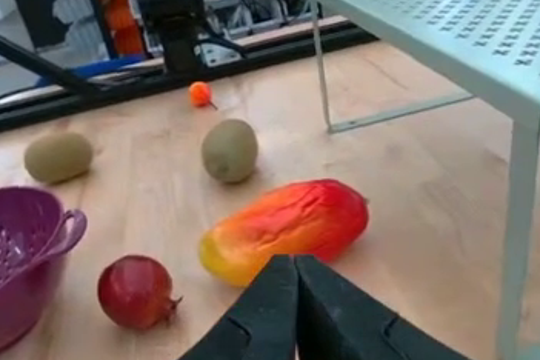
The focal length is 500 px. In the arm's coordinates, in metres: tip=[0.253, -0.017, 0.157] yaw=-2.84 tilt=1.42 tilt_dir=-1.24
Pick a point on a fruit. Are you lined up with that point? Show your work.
Fruit: pixel (306, 219)
Where the gripper would land if it went straight down: below the image
Offset right in the image: about 0.009 m
Offset up in the image: about 0.193 m
Image right, in the arm's axes = (cos(yaw), sin(yaw)) = (cos(-2.84), sin(-2.84)) = (-0.955, -0.297)
Image up, in the arm's axes = (-sin(yaw), cos(yaw)) = (0.297, -0.955)
Move = offset right * image right + offset up * image up = 0.009 * (-0.955, -0.297) + 0.193 * (0.297, -0.955) = (0.049, -0.187) m
New position = tip + move = (0.253, -0.017) + (0.049, -0.187) = (0.302, -0.204) m
Length of the move = sqrt(0.049^2 + (-0.187)^2) = 0.193 m
Lined up (within 0.02 m)? 0.193 >= 0.02, so no
